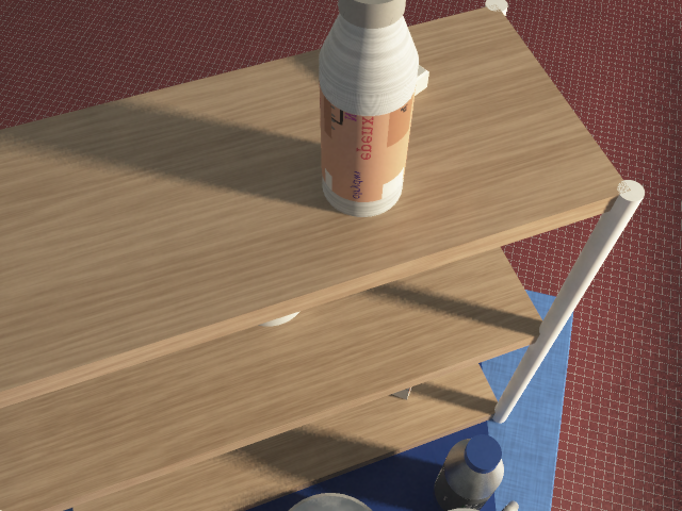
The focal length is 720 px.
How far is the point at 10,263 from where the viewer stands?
402 millimetres

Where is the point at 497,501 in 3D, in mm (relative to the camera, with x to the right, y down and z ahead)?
(160, 253, 733)

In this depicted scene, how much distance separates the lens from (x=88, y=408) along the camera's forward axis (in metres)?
0.560

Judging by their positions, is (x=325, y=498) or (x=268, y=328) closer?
(x=268, y=328)

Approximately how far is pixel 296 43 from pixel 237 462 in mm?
1588

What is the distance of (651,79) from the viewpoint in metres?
2.019

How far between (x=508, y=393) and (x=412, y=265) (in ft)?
1.144

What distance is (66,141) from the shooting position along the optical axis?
17.66 inches

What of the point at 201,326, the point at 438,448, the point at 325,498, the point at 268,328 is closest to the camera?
the point at 201,326

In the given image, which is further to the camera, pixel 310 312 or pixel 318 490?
pixel 318 490

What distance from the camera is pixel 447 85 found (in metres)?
0.476

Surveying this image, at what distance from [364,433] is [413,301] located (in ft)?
0.675

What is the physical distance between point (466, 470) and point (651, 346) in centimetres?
112.8

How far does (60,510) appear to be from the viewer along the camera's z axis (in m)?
0.534

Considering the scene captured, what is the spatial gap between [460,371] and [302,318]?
0.259 meters

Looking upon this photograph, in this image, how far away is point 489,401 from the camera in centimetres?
76.9

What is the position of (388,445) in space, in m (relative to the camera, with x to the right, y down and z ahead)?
(0.049, 0.198, 0.744)

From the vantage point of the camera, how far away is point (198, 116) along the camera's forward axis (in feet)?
1.509

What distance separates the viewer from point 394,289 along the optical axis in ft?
2.027

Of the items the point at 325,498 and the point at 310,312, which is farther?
the point at 325,498

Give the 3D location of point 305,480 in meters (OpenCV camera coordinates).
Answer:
(-0.036, 0.228, 0.725)

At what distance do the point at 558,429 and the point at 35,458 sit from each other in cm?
52.2

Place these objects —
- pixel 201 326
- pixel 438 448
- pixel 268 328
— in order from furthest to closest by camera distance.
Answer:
1. pixel 438 448
2. pixel 268 328
3. pixel 201 326
